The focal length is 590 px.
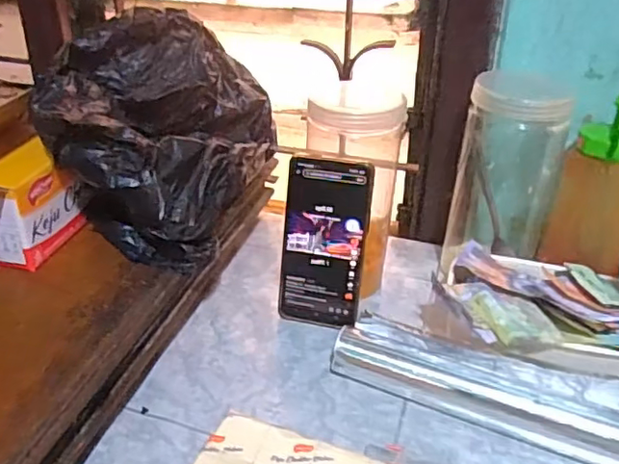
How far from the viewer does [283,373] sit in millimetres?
531

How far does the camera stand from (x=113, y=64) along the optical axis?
0.561 metres

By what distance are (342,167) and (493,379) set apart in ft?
0.699

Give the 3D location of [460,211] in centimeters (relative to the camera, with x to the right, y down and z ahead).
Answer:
(15.8, -2.3, 64.7)

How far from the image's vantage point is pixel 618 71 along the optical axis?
58.2 cm

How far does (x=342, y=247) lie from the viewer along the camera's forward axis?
0.555 m

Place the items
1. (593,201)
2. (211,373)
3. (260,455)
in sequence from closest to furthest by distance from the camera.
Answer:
(260,455)
(211,373)
(593,201)

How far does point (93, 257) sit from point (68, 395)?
169mm

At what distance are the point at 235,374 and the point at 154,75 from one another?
0.309 meters

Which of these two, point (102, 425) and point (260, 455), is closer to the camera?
point (260, 455)

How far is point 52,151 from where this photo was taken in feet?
1.539

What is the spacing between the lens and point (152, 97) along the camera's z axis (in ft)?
1.872

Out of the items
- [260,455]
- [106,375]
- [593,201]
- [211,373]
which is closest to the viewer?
[260,455]

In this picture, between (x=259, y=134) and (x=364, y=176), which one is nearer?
(x=364, y=176)

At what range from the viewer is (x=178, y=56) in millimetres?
576

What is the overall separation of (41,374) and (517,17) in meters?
0.530

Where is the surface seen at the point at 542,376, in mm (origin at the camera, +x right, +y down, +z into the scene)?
(187, 117, 508)

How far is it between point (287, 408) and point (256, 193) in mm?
273

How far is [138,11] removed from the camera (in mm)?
567

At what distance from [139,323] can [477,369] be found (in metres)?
0.280

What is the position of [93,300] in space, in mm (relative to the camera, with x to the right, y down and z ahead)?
(-182, 58, 480)

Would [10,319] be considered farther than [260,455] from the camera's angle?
Yes

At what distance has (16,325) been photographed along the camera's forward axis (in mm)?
456
